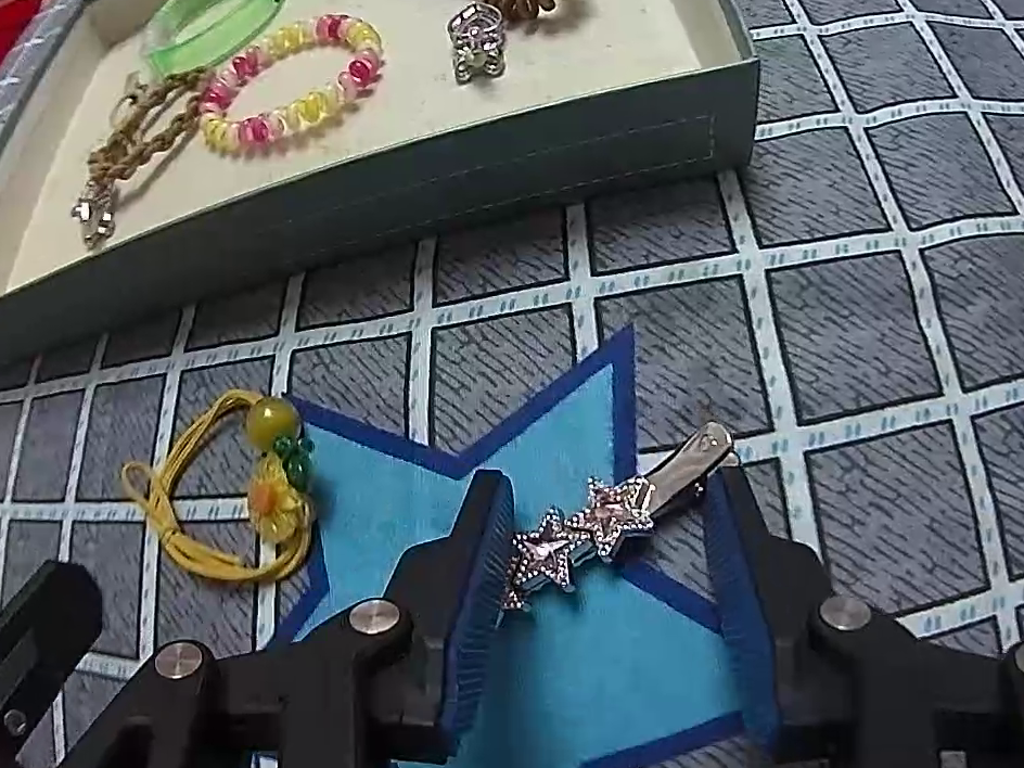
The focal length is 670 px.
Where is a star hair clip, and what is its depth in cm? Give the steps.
Location: (613, 516)
Opposite edges: (588, 483), (628, 539)
Span in pixels = √((628 - 588)² + (539 - 483)²) = 69 px
Physical span ≈ 1.3 cm
Depth = focal length · physical span / span in pixels = 670 · 1.3 / 69 = 12.6 cm
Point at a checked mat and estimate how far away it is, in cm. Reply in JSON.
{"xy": [1003, 256], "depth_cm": 14.4}
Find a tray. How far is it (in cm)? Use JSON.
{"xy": [363, 202], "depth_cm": 15.0}
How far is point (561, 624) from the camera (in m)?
0.12
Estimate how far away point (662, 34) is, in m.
0.20
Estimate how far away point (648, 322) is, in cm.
14.9
